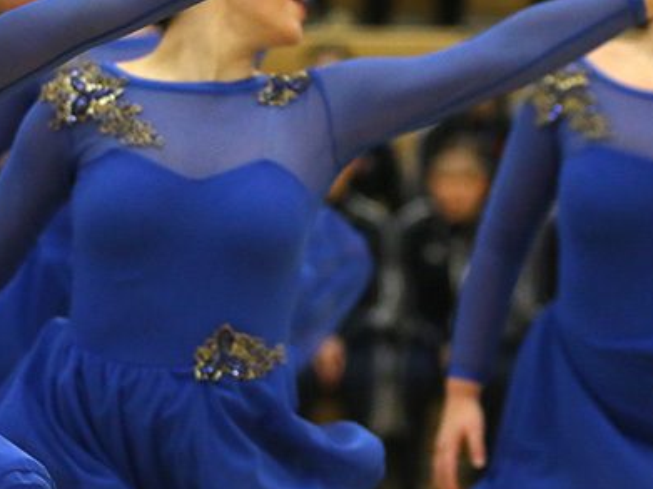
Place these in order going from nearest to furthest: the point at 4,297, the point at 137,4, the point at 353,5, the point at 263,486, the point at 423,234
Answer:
the point at 137,4
the point at 263,486
the point at 4,297
the point at 423,234
the point at 353,5

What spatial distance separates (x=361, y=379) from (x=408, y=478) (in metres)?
0.49

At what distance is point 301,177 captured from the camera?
8027 millimetres

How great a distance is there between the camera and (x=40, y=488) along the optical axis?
6.50 meters

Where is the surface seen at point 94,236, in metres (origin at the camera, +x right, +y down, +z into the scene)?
(-0.37, -0.01, 8.06)

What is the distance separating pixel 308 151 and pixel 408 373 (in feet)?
35.2

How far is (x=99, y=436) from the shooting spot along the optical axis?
797cm

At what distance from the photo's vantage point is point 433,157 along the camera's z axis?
64.5 ft

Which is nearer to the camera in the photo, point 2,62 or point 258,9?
point 2,62

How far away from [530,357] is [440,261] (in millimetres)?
9626

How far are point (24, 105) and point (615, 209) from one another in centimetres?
122

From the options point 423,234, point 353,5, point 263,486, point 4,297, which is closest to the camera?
point 263,486

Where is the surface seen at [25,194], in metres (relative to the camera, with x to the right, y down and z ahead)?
(-0.49, -0.08, 8.26)

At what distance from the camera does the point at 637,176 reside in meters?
8.84

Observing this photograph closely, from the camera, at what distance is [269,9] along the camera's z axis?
8.12m

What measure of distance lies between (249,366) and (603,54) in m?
1.54

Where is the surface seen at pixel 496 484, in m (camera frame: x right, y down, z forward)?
(0.31, 0.43, 9.12)

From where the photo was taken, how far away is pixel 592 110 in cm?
897

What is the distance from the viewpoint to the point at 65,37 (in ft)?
21.0

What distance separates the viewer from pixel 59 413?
8036 millimetres

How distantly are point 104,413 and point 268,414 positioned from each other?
265 mm

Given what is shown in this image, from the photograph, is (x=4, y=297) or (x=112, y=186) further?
(x=4, y=297)

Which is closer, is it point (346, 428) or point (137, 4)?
point (137, 4)
